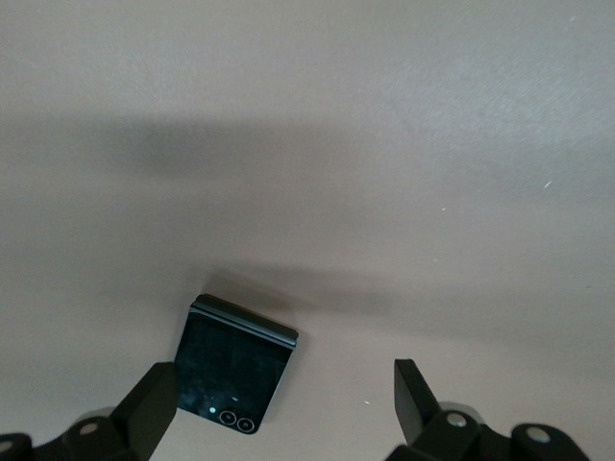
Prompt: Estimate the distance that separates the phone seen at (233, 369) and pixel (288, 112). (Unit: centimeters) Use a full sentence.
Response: The distance of the phone seen at (233, 369) from pixel (288, 112) is about 16.5 cm.

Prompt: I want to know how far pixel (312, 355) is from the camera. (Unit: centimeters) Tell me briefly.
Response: The image puts pixel (312, 355) at a depth of 25.3 cm.

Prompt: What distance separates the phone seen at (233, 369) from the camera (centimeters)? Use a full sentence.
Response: From the viewpoint of this photo, the phone seen at (233, 369) is 24.2 cm away.

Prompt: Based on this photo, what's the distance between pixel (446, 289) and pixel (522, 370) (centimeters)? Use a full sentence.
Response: A string stretched from pixel (446, 289) to pixel (522, 370) would measure 7.8 cm.

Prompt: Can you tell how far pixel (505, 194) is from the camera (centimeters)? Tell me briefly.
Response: Along the camera's viewing axis, pixel (505, 194) is 21.3 cm out.

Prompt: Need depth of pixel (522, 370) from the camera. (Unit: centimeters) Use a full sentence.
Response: The distance from the camera to pixel (522, 370) comes out to 24.2 cm.

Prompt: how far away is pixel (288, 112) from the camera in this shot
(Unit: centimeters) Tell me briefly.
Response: In camera coordinates, pixel (288, 112) has a depth of 21.2 cm.

